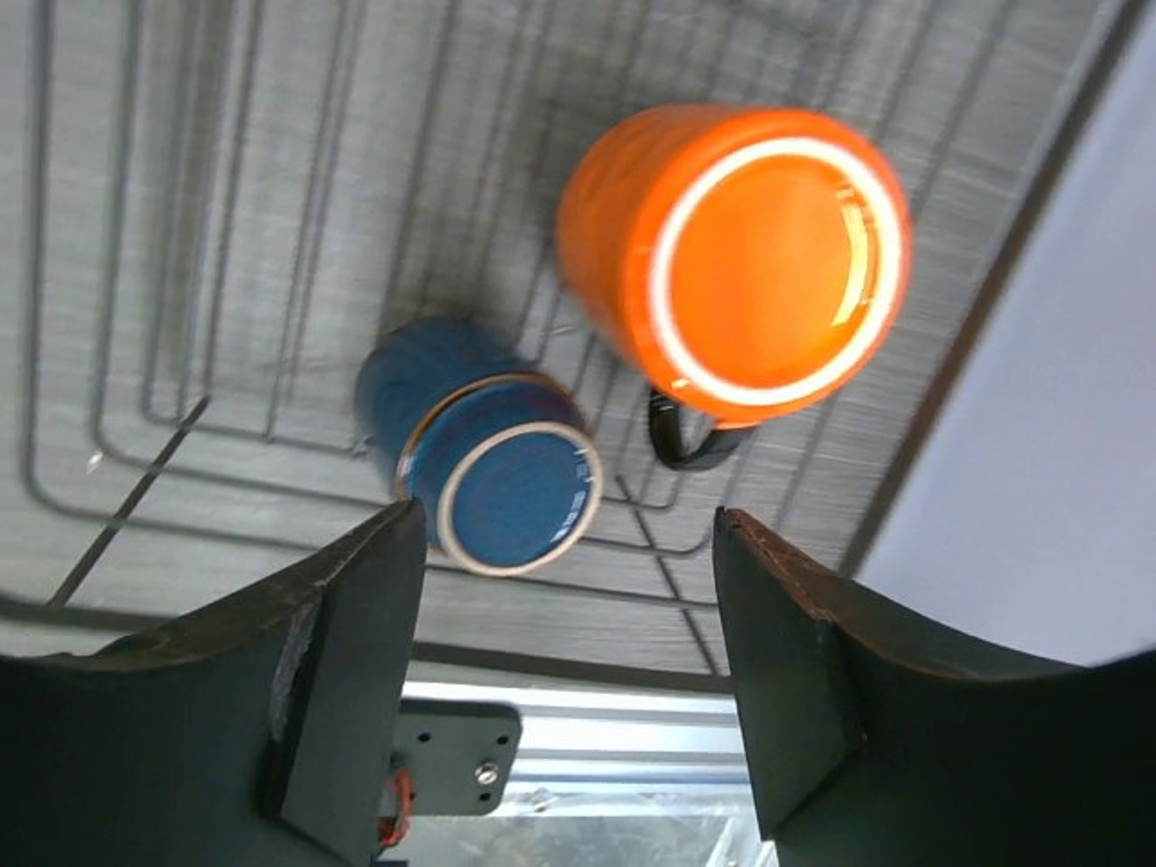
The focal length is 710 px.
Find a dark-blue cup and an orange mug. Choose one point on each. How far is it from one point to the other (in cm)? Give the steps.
Dark-blue cup: pixel (475, 434), depth ~ 19.2 cm
Orange mug: pixel (736, 235), depth ~ 17.8 cm
Offset in the image plane ~ 8.4 cm
Depth offset = 19.2 - 17.8 = 1.4 cm
Straight-line distance = sqrt(offset in the image plane**2 + depth offset**2) = sqrt(8.4**2 + 1.4**2) = 8.5 cm
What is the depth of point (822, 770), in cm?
8.3
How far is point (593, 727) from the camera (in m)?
0.386
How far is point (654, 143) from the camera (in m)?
0.191
